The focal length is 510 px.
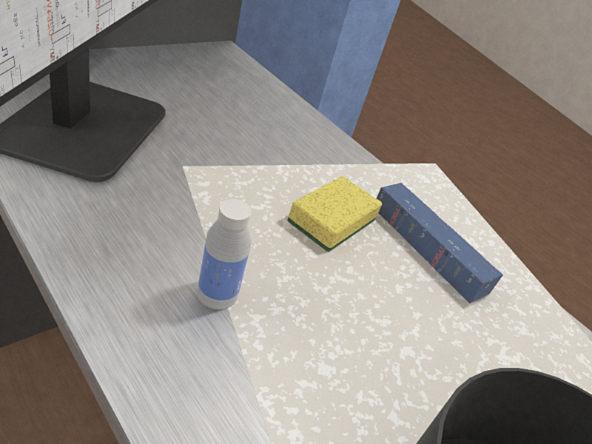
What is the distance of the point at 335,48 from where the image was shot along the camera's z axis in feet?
5.923

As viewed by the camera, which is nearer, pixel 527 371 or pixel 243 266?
pixel 527 371

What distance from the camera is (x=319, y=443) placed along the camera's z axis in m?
0.456

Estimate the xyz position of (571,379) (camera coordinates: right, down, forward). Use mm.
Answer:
(316, 181, 586)

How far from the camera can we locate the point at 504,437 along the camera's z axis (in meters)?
0.481

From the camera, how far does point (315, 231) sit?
65.0 centimetres

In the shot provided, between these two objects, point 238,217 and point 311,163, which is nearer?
point 238,217

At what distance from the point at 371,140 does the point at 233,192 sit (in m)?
1.855

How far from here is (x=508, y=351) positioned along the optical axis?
0.595m

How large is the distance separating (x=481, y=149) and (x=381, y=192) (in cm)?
215.8

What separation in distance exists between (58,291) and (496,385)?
0.419 meters

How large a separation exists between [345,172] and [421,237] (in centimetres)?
18.1

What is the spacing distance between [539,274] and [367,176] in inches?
57.22

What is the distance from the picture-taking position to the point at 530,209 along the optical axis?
2.331 metres

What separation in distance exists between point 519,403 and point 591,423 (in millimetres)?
56

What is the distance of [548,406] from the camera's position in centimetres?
44.3

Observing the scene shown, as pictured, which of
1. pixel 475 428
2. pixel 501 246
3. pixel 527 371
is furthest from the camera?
pixel 501 246

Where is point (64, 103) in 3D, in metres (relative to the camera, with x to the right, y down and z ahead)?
(-0.308, -0.157, 0.679)

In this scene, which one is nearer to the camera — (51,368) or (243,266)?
(243,266)

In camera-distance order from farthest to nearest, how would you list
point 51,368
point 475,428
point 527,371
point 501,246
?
point 51,368
point 501,246
point 475,428
point 527,371

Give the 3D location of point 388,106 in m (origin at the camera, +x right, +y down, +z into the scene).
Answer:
(0.509, -0.630, 2.801)

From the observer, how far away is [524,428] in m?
0.466

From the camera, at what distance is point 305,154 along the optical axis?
32.13 inches
